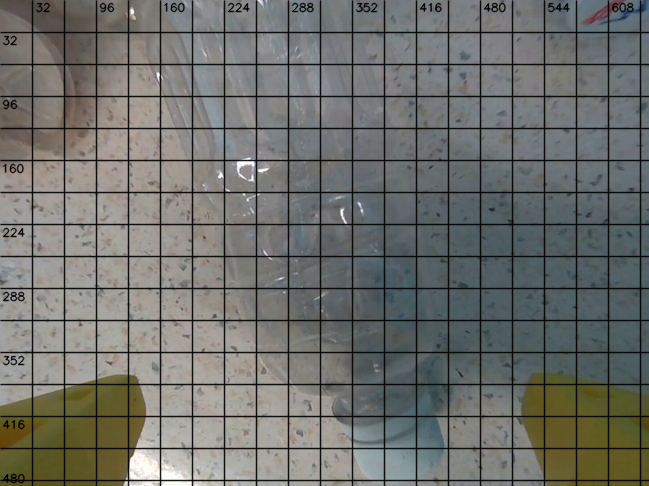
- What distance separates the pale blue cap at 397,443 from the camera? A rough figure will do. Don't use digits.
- twelve centimetres
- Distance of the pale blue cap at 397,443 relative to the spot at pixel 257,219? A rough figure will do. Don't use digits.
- eight centimetres
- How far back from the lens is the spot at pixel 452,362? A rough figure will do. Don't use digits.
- fifteen centimetres
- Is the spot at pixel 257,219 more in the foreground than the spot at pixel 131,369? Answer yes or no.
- yes
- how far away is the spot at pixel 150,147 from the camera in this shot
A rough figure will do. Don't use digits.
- seventeen centimetres
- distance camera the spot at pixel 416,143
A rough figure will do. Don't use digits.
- sixteen centimetres
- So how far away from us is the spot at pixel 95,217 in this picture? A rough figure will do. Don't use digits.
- seventeen centimetres
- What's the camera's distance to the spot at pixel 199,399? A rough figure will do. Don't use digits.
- sixteen centimetres
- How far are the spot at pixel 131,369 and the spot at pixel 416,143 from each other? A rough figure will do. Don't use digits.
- fifteen centimetres
